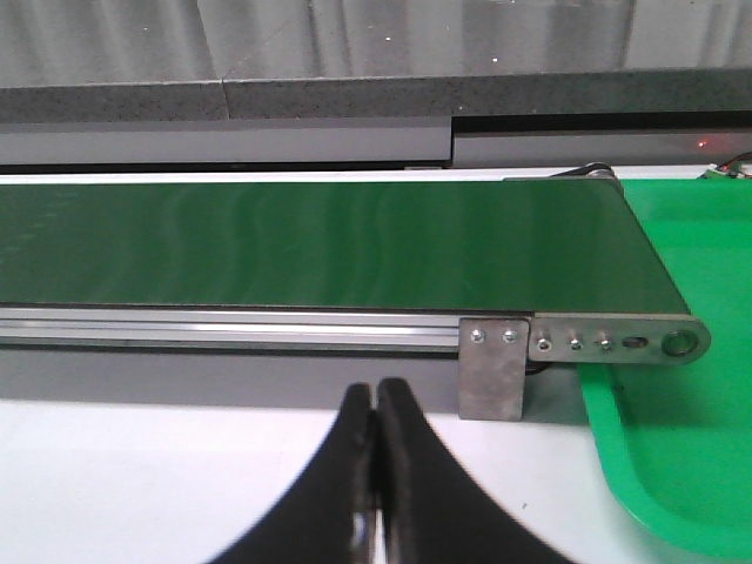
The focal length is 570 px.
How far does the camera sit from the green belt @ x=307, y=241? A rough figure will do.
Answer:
~35 cm.
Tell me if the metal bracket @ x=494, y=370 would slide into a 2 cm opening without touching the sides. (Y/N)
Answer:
N.
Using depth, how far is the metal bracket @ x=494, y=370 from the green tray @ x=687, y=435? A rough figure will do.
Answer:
~10 cm.
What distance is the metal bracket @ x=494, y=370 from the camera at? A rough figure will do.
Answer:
~30 cm.
